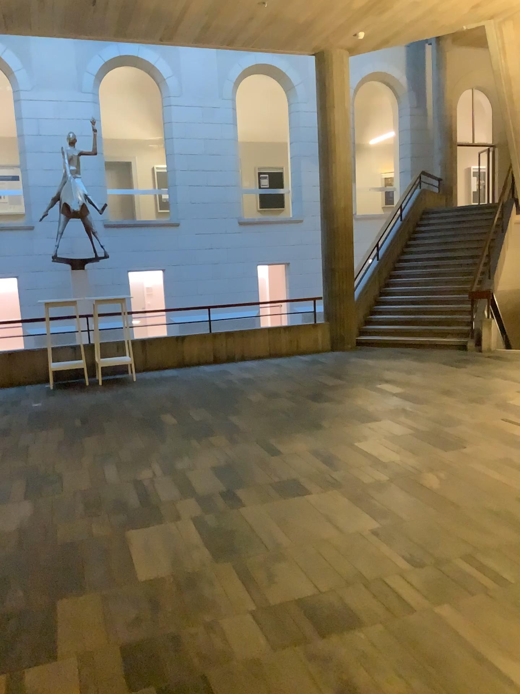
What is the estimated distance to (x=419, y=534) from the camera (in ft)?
10.6

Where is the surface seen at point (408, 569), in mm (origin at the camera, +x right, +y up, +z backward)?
(746, -1142, -2863)

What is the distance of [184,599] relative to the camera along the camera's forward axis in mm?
2703

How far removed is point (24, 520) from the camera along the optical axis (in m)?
3.62

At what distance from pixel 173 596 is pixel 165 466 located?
1773mm

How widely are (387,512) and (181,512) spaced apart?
4.19 ft

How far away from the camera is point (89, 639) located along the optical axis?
2438 mm

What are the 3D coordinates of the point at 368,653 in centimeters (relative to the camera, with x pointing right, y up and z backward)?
(43, -124, -227)

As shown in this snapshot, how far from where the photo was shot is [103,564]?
3.05m

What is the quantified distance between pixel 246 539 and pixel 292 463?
1.21 meters

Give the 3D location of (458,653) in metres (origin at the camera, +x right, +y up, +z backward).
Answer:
(0.78, -1.23, -2.25)

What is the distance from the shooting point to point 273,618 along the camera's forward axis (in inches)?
99.6

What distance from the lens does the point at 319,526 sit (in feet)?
11.1

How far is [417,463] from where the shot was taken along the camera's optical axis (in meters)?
4.26

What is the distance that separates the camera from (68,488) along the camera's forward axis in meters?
4.11
